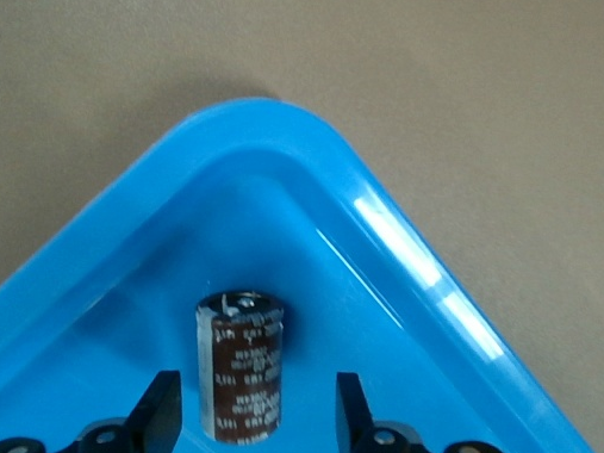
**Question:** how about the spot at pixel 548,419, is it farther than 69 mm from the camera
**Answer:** Yes

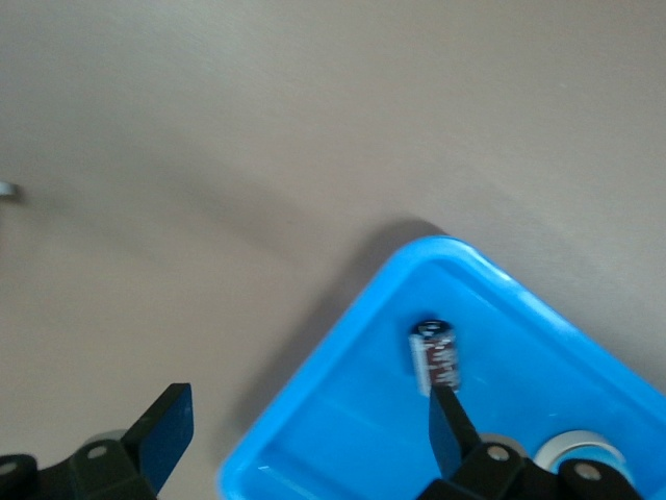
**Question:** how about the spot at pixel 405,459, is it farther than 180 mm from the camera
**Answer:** Yes

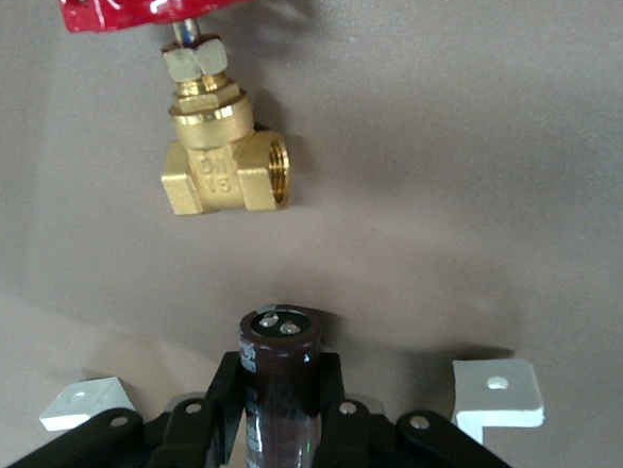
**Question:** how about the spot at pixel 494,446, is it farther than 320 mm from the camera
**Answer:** No

